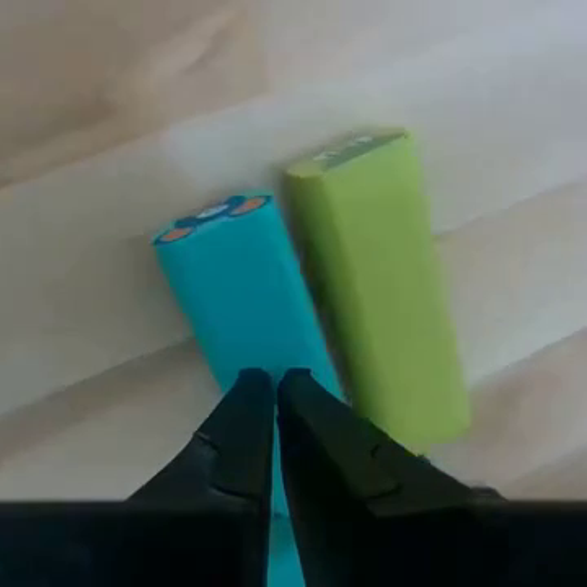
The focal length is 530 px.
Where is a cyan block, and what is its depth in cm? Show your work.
Pixel: (247, 302)
Edge pixels: (194, 330), (307, 288)
Size in pixels = sqrt((307 - 194)^2 + (330 - 288)^2) = 121 px
Physical size: about 2.4 cm
Depth = focal length * physical size / size in pixels = 530 * 2.4 / 121 = 10.5 cm
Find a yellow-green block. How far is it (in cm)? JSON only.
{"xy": [377, 279], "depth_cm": 11.2}
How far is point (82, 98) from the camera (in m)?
0.098
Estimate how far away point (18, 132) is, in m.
0.097
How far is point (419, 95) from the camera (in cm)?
11.5
